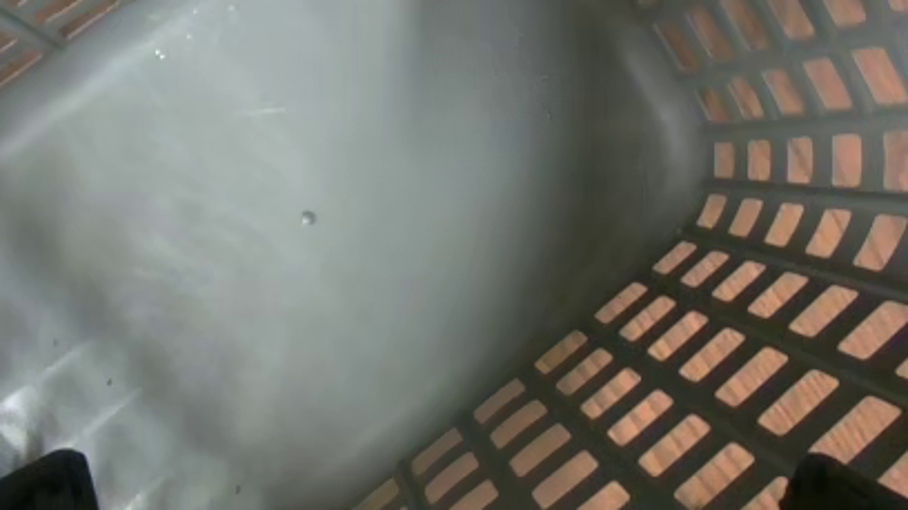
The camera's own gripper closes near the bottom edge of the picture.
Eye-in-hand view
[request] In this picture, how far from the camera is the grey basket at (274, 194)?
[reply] 30.0 cm
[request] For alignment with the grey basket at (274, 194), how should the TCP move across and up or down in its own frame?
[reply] 6.5 cm left; 4.4 cm down
